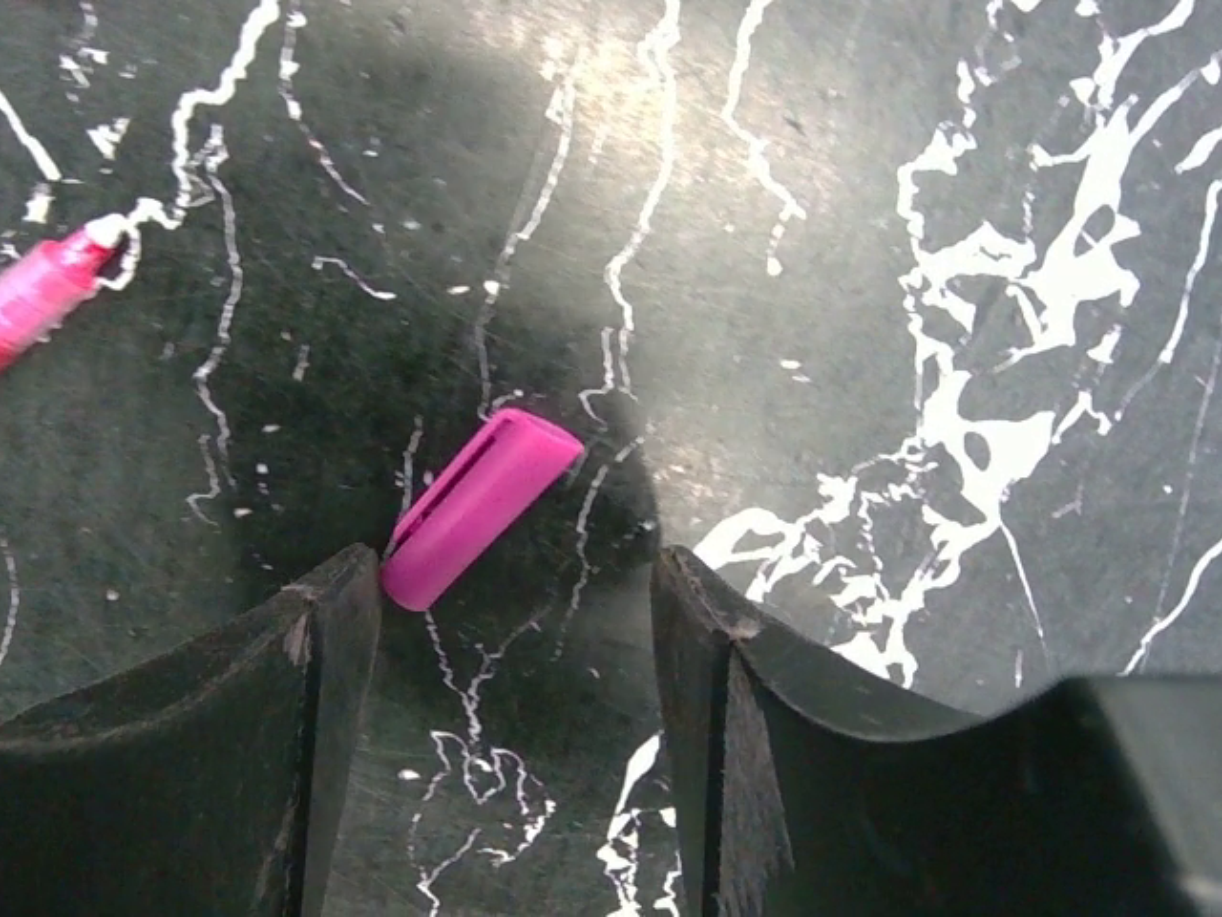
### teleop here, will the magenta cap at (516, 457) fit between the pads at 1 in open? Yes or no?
yes

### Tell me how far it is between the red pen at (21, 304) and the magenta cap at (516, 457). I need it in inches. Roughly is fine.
It comes to 3 in.

